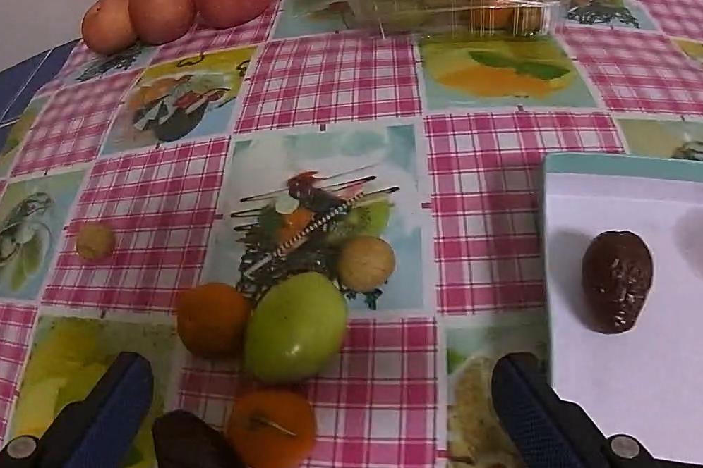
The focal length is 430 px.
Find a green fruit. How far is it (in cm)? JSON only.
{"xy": [295, 325], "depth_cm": 16.5}
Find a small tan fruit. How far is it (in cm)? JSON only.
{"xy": [367, 261], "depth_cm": 18.9}
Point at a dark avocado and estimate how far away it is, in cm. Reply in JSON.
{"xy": [197, 466], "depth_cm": 14.5}
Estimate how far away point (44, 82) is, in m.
0.438
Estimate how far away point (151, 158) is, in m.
0.289
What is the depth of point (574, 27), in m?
0.284
